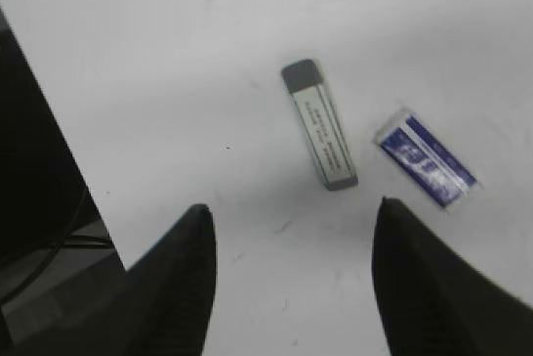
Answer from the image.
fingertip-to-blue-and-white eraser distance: 4.3 inches
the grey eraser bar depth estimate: 8.5 inches
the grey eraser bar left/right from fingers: 0.5 inches to the right
